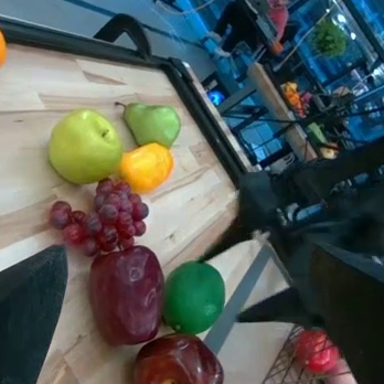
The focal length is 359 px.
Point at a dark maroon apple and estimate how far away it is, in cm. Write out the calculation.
Location: (178, 365)
Opposite edges: (134, 363), (220, 363)
Apparent size = 220 − 134 = 86 px
Real size ≈ 7.3 cm
Depth = focal length × real size / apparent size = 359 × 7.3 / 86 = 30.5 cm
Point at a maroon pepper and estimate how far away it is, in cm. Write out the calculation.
Location: (127, 293)
Opposite edges: (123, 249), (131, 343)
Apparent size = √((131 − 123)² + (343 − 249)²) = 94 px
Real size ≈ 7.9 cm
Depth = focal length × real size / apparent size = 359 × 7.9 / 94 = 30.2 cm
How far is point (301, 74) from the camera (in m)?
3.735
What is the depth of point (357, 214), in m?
0.302
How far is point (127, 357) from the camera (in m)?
0.329
